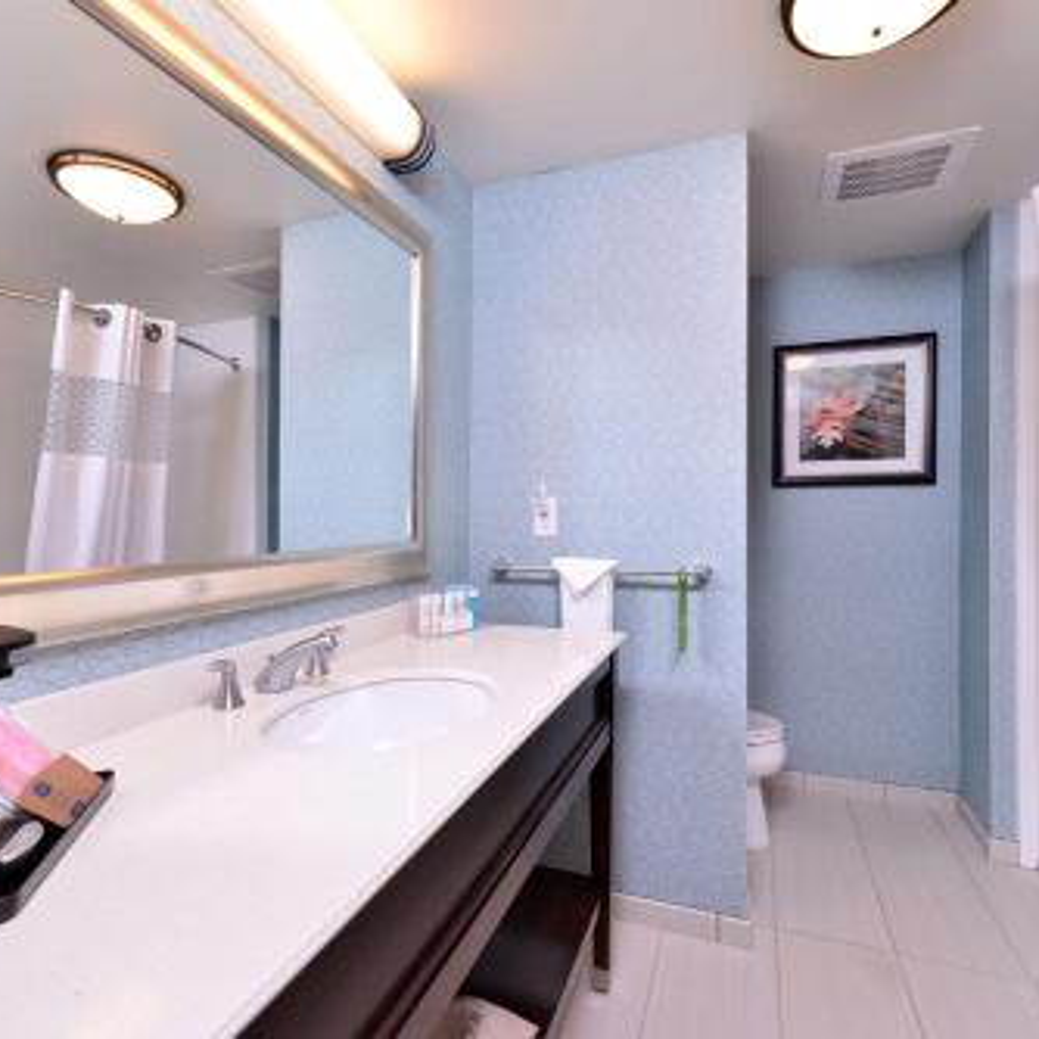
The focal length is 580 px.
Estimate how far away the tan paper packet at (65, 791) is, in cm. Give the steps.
Edges: (83, 762), (33, 817)
Physical size: about 7.2 cm
Size in the image = sqrt((83 - 33)^2 + (817 - 762)^2) = 74 px
Depth = focal length * physical size / size in the image = 580 * 7.2 / 74 = 56.4 cm
